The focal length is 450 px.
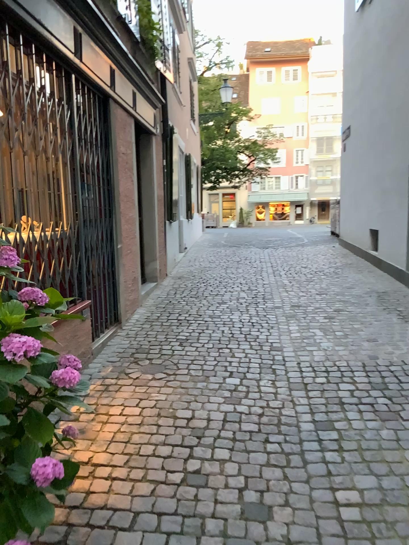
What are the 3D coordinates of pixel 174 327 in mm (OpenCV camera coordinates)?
(-279, 591, 4359)

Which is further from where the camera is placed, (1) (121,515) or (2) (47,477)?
(1) (121,515)

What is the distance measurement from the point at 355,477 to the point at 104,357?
6.84 feet

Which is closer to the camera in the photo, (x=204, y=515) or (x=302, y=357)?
(x=204, y=515)

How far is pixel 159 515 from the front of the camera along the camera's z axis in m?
1.82

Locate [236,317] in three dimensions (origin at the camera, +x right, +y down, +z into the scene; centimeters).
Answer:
(34, 53, 470)

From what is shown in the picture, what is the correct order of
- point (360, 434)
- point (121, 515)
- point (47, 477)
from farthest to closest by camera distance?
point (360, 434)
point (121, 515)
point (47, 477)

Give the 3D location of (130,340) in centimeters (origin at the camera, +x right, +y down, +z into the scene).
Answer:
(-64, 65, 395)

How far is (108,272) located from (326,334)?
203cm

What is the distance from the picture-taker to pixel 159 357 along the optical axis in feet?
11.7

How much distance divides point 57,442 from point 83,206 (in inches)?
90.1

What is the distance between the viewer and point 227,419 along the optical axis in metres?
2.59

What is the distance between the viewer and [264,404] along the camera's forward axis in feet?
9.07

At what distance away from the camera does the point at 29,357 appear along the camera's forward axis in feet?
4.64

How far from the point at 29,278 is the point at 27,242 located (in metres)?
0.22

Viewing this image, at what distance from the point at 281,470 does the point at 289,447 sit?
0.21 m

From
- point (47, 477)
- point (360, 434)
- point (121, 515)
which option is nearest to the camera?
point (47, 477)

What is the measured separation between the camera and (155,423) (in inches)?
99.7

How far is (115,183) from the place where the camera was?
4199 mm

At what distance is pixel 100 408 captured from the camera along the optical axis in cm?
268

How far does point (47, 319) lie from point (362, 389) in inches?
84.9

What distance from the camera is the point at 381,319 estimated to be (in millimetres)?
4371
